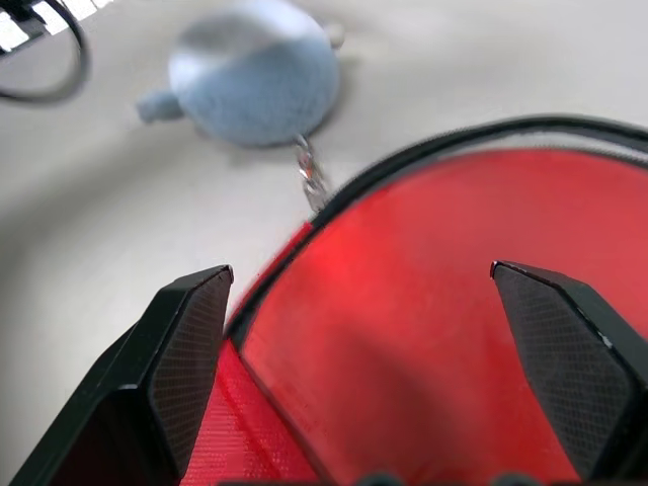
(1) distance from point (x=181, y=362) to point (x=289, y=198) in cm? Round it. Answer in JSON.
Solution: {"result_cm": 14}
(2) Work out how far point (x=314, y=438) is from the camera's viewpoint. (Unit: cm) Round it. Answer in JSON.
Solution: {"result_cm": 13}
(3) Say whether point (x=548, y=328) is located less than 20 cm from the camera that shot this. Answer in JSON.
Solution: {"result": true}
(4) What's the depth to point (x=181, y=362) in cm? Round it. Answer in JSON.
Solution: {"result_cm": 7}
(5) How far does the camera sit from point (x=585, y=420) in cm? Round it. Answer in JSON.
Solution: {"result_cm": 7}
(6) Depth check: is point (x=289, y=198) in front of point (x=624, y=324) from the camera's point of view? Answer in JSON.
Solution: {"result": false}
